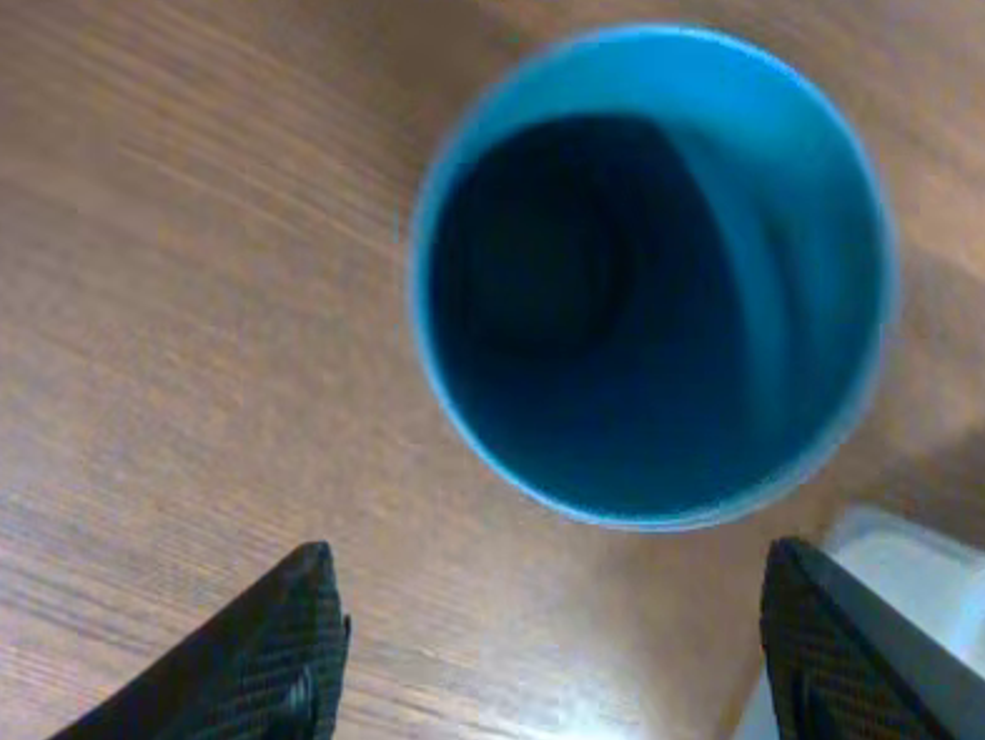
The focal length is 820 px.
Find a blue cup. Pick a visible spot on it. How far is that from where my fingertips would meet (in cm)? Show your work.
Where the fingertips would meet: at (553, 583), depth ≈ 9.5 cm
Blue cup: at (655, 269), depth ≈ 28.2 cm
Ahead = object depth − fingertip depth = 28.2 − 9.5 = 18.7 cm
Right of the fingertips ≈ 3.3 cm
Down from the fingertips ≈ -4.3 cm
Distance = √(ahead² + right² + down²) = √(18.7² + 3.3² + (-4.3)²) = 19.5 cm
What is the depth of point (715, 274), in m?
0.230
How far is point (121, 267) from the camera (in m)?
0.285
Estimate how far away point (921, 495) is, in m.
0.349
